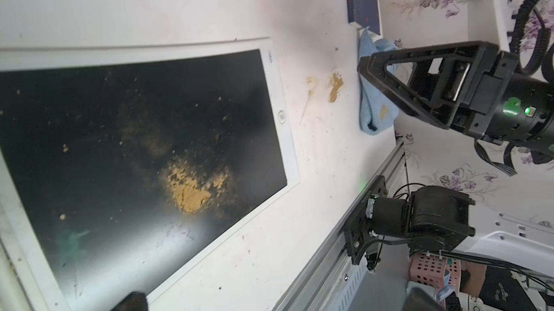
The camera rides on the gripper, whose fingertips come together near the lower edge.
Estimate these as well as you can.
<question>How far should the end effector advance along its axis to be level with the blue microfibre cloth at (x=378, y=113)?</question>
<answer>I'd say 15.8 inches.</answer>
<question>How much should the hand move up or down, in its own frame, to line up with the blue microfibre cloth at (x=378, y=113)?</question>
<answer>It's 3.2 inches down.</answer>
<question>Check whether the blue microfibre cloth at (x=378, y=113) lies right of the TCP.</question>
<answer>yes</answer>
